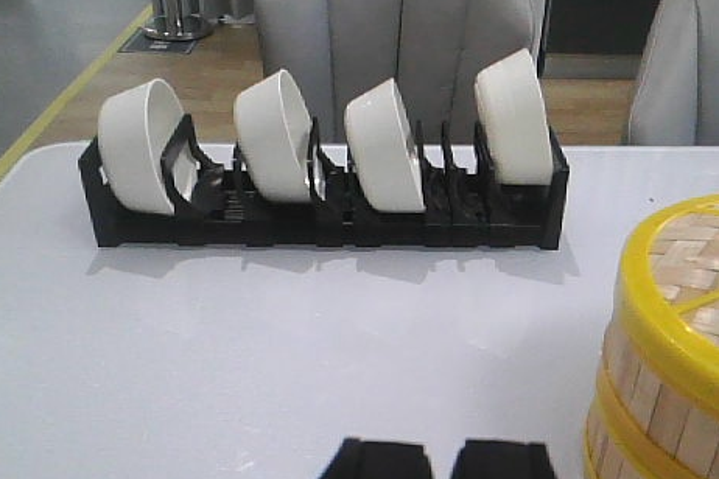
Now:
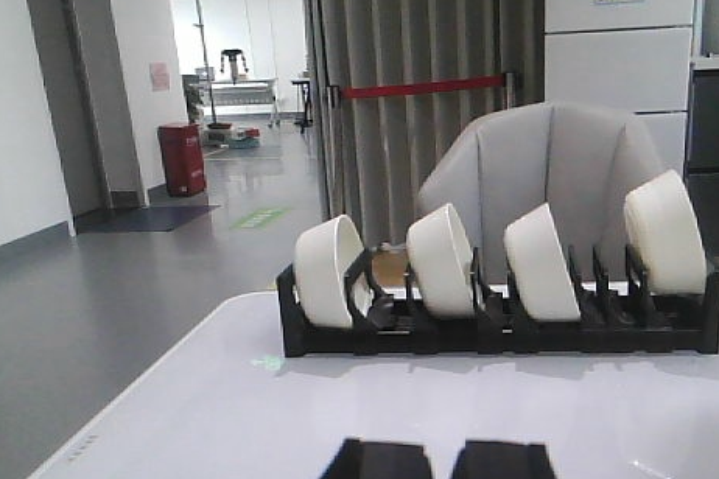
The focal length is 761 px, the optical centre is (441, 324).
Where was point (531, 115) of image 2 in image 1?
out of view
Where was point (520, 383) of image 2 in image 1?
[360, 286]
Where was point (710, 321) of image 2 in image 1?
[552, 219]
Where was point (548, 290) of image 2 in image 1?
[391, 180]
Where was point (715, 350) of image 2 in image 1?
[555, 246]
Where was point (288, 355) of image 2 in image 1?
[101, 245]
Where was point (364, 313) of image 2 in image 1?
[188, 196]
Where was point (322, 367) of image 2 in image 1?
[143, 262]
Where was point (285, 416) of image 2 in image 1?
[100, 331]
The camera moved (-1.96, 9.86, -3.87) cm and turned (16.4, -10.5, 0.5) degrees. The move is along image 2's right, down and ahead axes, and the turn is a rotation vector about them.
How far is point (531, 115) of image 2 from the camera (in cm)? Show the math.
Same point in image 1: out of view, so can't triangulate
Depth by eye ≈ 162.5 cm
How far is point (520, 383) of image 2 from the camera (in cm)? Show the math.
Same point in image 1: (360, 286)
Lens distortion: small
With the camera's turn undone = (360, 286) rotated by (-16.4, 10.5, -0.5) degrees = (501, 508)
Parallax in y = 508 - 383 = 125 px
Pixels from centre = 508 - 324 = 184 px
Depth = (focal length · move down - pixels from centre · move ahead) / parallax = (761 · 9.86 - 184 · (-3.87)) / 125 = (7503.46 - (-712.08)) / 125 = 8215.54 / 125 = 65.7 cm
